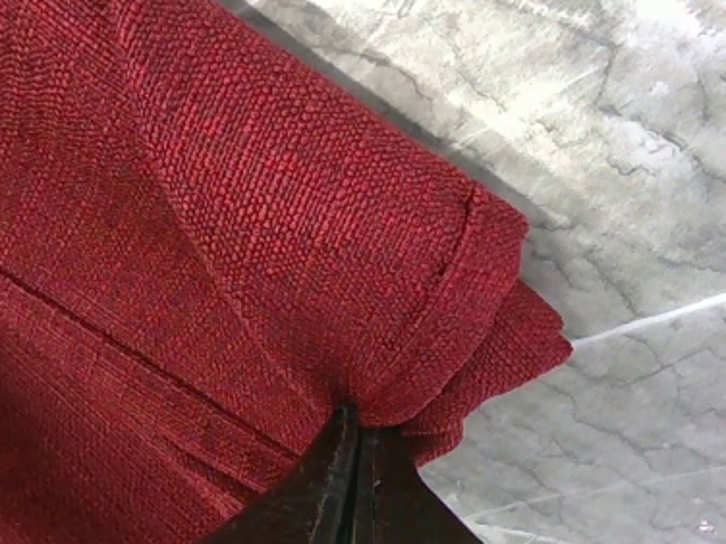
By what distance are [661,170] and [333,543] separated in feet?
0.240

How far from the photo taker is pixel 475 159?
0.398ft

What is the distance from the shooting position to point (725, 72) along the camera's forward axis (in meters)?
0.105

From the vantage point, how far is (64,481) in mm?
163

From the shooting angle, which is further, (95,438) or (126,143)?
(95,438)

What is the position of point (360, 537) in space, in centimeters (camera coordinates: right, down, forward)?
(0.0, 3.0, 8.4)

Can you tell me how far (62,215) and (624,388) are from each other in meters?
0.105

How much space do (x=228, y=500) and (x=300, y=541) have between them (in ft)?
0.281

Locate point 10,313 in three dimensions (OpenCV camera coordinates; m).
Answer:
(-0.070, 0.008, 0.154)

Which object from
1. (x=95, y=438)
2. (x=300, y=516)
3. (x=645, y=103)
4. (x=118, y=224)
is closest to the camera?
(x=300, y=516)

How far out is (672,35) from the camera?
0.105m

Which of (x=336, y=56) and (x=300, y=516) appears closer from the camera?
(x=300, y=516)

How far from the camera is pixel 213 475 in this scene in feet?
0.528

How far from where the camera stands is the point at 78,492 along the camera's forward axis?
164mm

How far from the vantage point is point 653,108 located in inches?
4.34

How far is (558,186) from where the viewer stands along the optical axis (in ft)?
0.392

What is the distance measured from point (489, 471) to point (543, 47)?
8.3 cm

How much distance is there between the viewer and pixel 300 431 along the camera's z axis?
0.485 ft

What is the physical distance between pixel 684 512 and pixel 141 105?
12.2 centimetres

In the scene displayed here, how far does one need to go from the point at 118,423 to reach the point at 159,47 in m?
0.086

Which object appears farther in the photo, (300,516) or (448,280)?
(448,280)

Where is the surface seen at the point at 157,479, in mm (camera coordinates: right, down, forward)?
(-45, 45, 164)

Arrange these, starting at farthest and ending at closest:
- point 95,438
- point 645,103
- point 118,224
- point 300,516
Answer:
point 95,438
point 118,224
point 645,103
point 300,516
